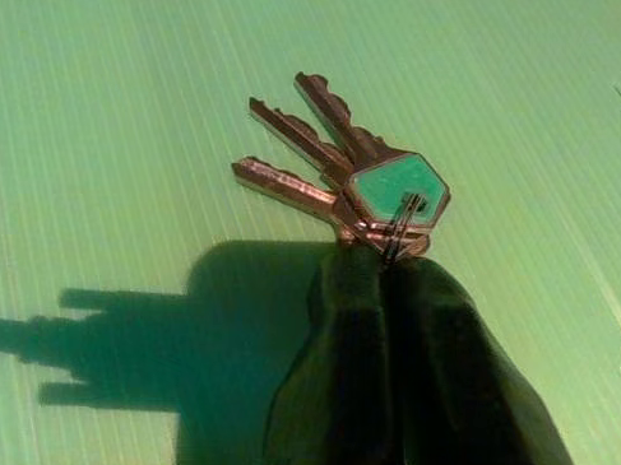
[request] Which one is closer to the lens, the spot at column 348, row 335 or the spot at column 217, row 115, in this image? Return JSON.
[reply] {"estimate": "spot at column 348, row 335"}
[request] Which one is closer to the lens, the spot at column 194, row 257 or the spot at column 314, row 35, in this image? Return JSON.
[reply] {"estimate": "spot at column 194, row 257"}
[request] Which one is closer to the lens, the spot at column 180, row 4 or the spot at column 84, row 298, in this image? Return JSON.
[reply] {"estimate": "spot at column 84, row 298"}
